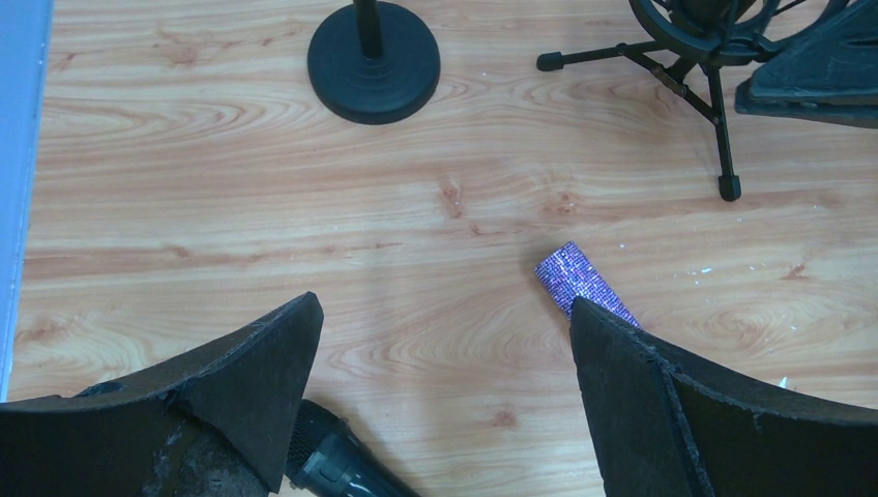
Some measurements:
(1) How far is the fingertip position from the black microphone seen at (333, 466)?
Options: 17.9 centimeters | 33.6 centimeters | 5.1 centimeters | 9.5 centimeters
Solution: 17.9 centimeters
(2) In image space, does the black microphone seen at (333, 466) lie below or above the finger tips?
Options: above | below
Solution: below
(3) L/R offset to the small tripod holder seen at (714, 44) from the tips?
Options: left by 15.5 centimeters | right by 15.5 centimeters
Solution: right by 15.5 centimeters
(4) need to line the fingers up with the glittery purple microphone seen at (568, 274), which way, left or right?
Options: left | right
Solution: right
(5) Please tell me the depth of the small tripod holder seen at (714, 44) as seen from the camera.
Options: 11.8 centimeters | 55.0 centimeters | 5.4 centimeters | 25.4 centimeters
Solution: 25.4 centimeters
